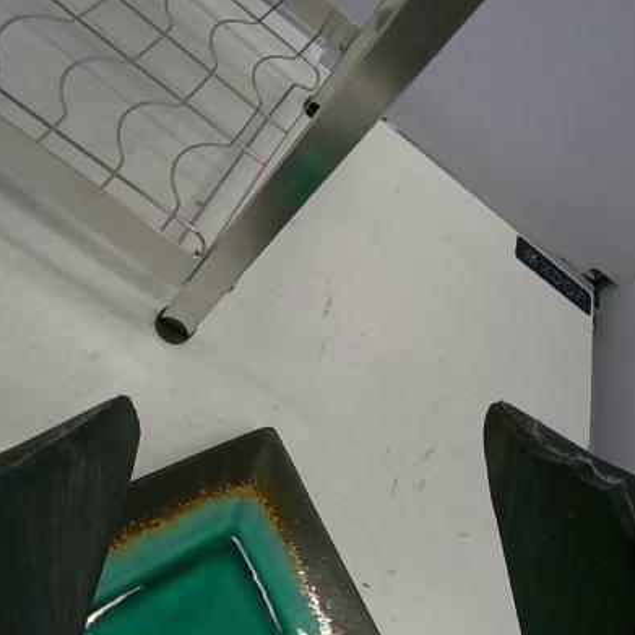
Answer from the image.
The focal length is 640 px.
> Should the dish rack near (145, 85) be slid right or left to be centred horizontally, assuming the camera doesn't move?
Right
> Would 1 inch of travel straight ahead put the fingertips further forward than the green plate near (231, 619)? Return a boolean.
True
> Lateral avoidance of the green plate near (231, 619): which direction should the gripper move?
Right
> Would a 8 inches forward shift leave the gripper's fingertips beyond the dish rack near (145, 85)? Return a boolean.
False
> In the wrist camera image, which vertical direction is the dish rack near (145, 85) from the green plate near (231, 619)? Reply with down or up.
Up
